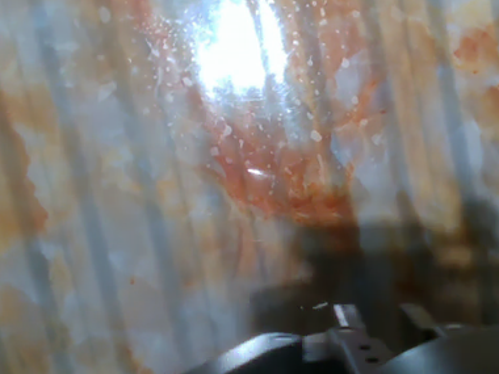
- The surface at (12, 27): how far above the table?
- It's 0.000 meters up.
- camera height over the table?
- It's 0.429 meters up.
